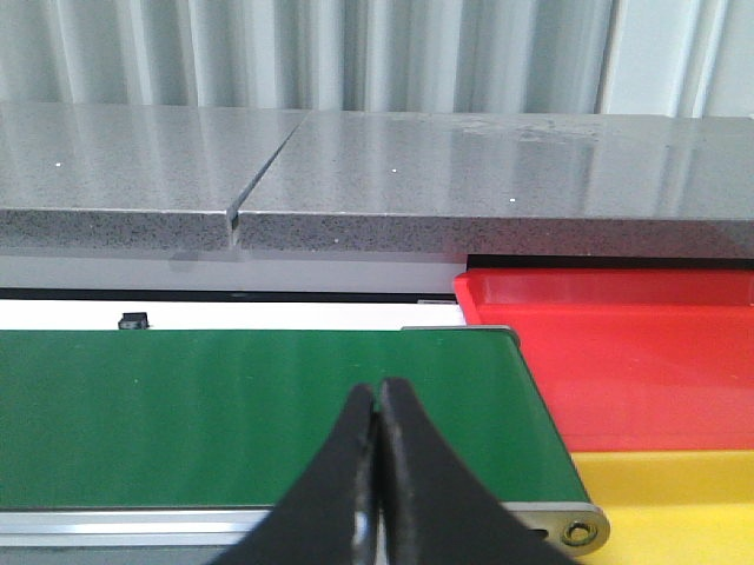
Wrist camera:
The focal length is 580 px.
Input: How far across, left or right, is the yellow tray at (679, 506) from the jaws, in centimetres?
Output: right by 16.8 cm
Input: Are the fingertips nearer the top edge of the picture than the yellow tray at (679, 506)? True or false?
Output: true
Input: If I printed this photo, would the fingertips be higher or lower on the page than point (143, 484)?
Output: higher
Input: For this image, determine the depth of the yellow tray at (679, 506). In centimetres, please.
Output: approx. 32.5 cm
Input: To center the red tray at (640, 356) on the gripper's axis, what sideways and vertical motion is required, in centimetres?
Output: right by 21.7 cm; down by 16.3 cm
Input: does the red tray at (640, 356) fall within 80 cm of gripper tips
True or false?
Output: true
